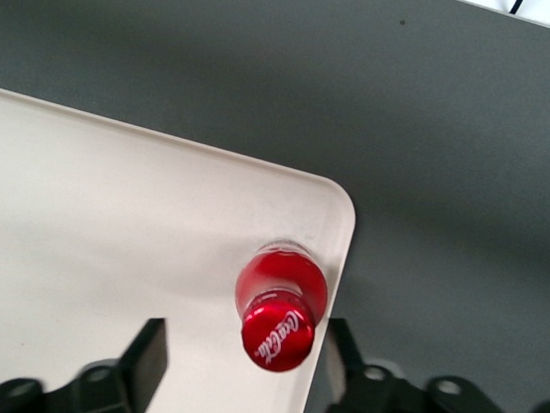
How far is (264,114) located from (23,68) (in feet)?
0.72

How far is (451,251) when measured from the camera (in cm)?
32.7

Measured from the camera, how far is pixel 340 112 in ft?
1.08

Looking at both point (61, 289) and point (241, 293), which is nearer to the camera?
point (241, 293)

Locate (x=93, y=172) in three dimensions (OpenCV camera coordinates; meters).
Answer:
(-0.157, -0.030, 0.327)

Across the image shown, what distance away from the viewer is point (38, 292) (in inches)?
12.71

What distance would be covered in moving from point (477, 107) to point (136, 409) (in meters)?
0.34

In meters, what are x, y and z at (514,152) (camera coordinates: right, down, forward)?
(0.206, -0.047, 0.331)

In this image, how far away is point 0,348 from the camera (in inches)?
12.65

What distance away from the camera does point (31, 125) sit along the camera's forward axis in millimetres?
327

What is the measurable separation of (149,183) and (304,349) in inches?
8.73

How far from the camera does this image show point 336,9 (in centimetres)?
33.3

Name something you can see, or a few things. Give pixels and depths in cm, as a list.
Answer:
- coke bottle (279, 308): 15.8 cm

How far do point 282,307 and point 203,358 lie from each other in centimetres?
19.7

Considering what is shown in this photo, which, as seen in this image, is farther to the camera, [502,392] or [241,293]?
[502,392]

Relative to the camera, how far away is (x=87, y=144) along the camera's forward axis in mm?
327

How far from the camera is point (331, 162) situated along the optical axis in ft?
1.08
